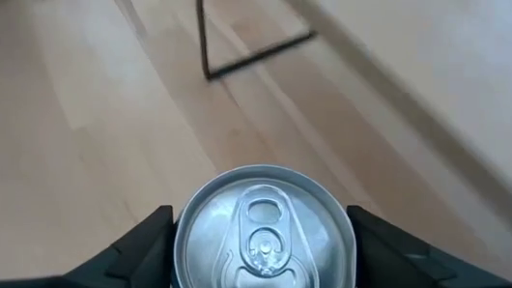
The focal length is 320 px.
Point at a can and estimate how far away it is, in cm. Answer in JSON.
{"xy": [265, 274], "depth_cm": 8.6}
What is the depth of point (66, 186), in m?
0.252
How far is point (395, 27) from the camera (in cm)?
33.8
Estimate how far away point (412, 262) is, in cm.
7.0
